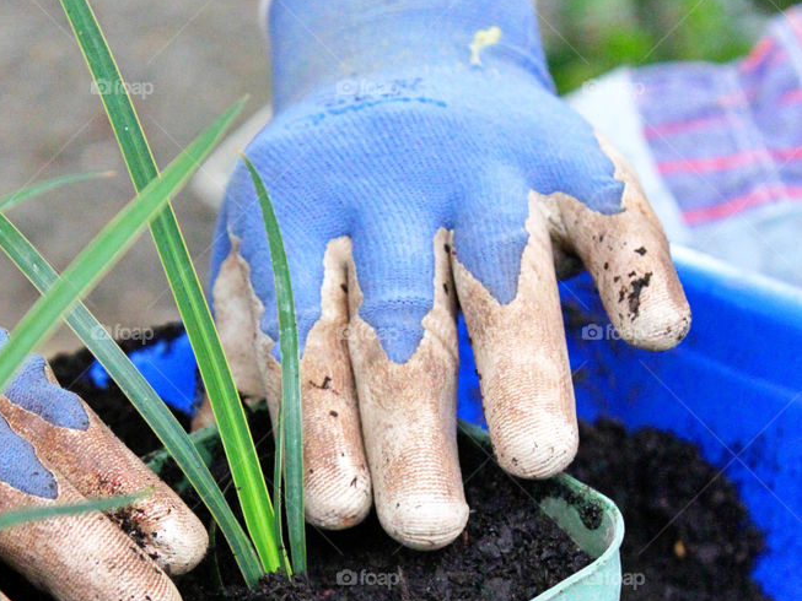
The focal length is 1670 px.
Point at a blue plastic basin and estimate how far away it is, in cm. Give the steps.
Position in the image: (672, 390)
Edge pixels: (101, 372), (800, 410)
Size in the image = √((800 − 101)² + (410 − 372)²) = 700 px
True size ≈ 23.6 cm
Depth = focal length × true size ÷ size in the image = 1670 × 23.6 ÷ 700 = 56.3 cm
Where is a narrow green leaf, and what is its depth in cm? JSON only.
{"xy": [108, 362], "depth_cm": 40.9}
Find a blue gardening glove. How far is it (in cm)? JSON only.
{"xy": [426, 216], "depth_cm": 49.1}
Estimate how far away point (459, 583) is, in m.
0.441
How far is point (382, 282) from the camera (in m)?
0.480
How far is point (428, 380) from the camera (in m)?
0.463
